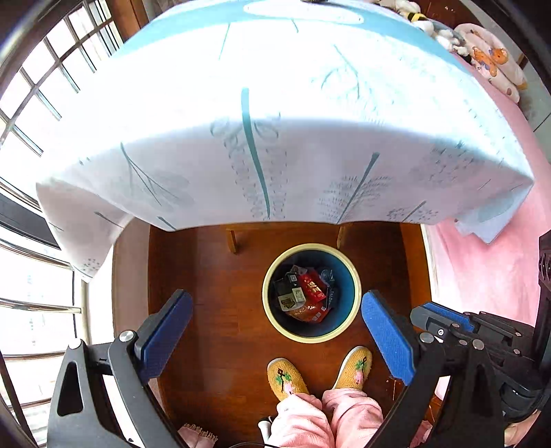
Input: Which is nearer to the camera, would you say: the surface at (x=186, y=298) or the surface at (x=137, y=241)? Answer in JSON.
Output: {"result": "surface at (x=186, y=298)"}
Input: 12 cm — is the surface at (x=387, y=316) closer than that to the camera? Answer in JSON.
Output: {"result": true}
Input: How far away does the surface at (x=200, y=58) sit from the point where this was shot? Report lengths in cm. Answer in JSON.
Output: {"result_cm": 13.5}
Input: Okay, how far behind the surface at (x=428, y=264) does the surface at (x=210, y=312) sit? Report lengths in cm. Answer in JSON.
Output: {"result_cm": 24.0}
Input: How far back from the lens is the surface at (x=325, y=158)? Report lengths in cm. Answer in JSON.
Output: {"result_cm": 14.0}
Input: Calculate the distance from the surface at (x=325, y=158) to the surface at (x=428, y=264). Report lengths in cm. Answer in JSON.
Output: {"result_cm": 53.2}
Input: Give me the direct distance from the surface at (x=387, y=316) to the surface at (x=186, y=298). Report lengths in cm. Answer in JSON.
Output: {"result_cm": 10.1}
